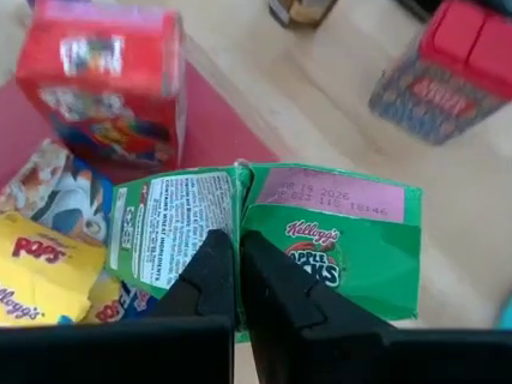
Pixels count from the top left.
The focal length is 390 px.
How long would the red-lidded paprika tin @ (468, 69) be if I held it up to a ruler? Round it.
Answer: ~4 inches
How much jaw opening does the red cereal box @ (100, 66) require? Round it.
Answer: ~3 inches
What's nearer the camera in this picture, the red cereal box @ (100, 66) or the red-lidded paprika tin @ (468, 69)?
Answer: the red cereal box
